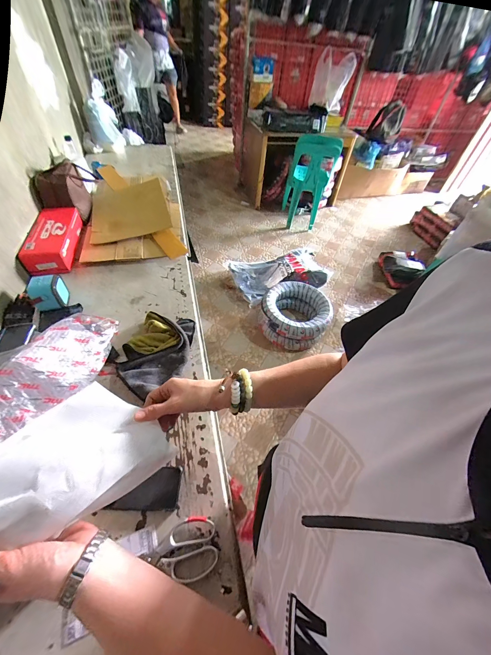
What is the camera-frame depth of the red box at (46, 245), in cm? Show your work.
Opposite edges: (50, 209), (50, 274)
True span parallel to the image plane ≈ 24.0 cm
Apparent span = 274 - 209 = 65 px
Focal length ≈ 260 px
Depth = focal length × true span / apparent span = 260 × 24.0 / 65 = 96.0 cm
